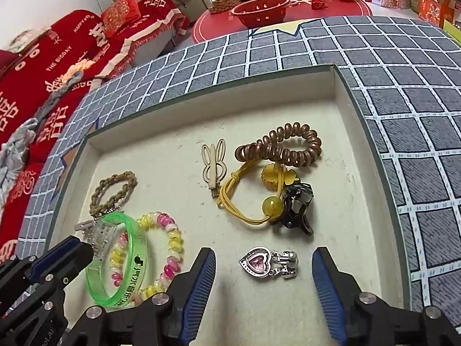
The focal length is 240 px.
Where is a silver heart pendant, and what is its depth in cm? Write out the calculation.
Location: (257, 260)
Opposite edges: (248, 272), (270, 251)
Apparent size = √((270 - 248)² + (272 - 251)²) = 30 px
Real size ≈ 1.8 cm
Depth = focal length · real size / apparent size = 240 · 1.8 / 30 = 14.4 cm
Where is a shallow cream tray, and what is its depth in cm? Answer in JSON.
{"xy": [261, 332], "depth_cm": 11.9}
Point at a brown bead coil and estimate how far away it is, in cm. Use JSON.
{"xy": [267, 148], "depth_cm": 15.8}
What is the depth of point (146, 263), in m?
0.141
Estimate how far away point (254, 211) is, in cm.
15.6
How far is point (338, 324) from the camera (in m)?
0.072
